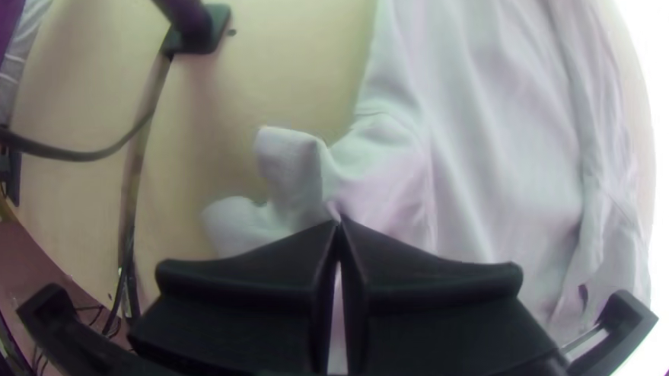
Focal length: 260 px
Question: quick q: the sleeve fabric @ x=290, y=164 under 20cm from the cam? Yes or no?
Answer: Yes.

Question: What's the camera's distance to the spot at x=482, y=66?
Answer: Approximately 16.1cm.

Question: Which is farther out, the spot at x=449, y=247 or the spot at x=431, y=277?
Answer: The spot at x=449, y=247.

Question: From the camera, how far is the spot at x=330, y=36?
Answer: Approximately 16.3cm.

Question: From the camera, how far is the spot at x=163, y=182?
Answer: Approximately 15.6cm.

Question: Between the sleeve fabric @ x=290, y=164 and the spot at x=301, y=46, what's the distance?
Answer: Approximately 8.7cm.

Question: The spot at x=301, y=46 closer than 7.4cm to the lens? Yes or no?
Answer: No.

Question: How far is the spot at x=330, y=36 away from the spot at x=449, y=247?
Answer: Approximately 16.5cm.

